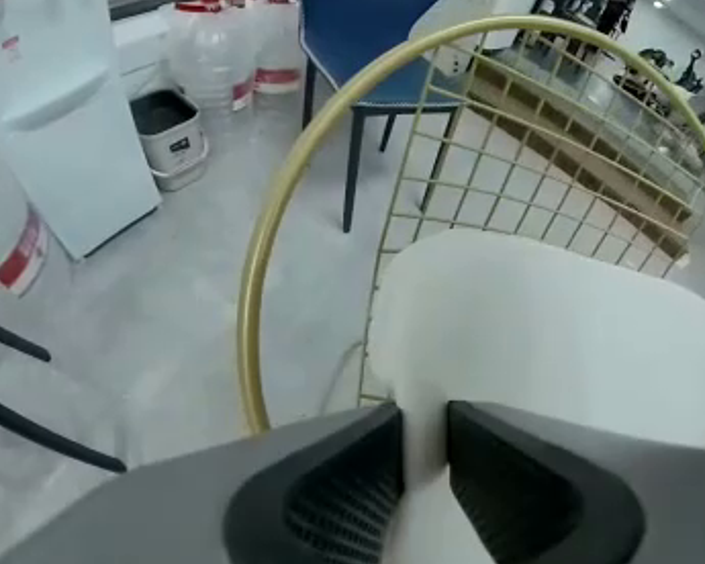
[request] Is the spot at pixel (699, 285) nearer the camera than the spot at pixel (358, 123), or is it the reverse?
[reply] The spot at pixel (358, 123).
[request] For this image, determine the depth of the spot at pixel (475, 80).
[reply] 158.6 centimeters.
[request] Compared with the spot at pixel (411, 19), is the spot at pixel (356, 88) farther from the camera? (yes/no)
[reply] No.
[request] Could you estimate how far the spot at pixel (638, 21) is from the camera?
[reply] 246.9 centimeters.
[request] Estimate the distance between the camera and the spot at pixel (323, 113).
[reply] 17.1 centimeters.
